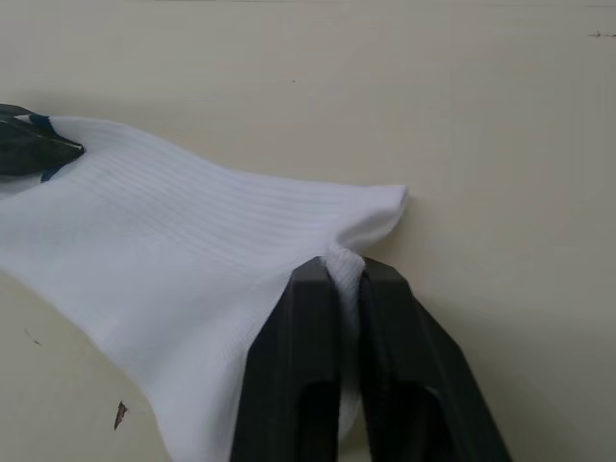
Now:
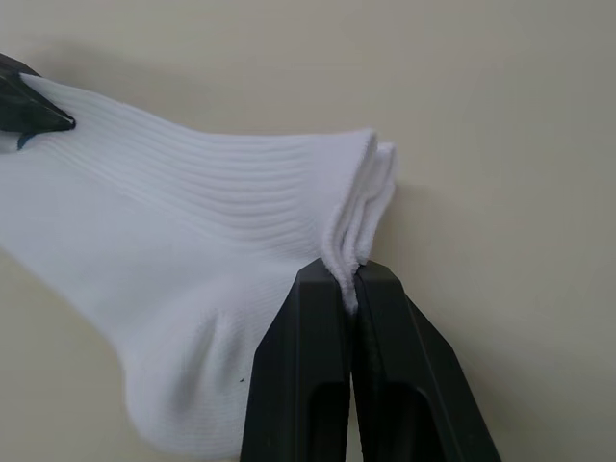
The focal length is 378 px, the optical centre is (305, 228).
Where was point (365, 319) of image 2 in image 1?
on the gripper
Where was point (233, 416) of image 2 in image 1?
out of view
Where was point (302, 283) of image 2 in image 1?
on the gripper
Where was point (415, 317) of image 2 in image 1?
on the gripper
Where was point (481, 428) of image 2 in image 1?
on the gripper
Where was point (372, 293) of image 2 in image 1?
on the gripper
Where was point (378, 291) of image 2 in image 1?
on the gripper
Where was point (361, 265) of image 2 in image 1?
on the gripper
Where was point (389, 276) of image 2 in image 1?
on the gripper
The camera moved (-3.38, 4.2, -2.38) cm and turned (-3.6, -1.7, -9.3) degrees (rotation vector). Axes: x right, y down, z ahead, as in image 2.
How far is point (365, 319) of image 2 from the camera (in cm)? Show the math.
Same point in image 1: it moves with the camera, so can't triangulate
Depth by eye ≈ 6.8 cm
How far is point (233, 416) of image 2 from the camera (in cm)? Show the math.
Same point in image 1: out of view, so can't triangulate
Depth by eye ≈ 7.9 cm
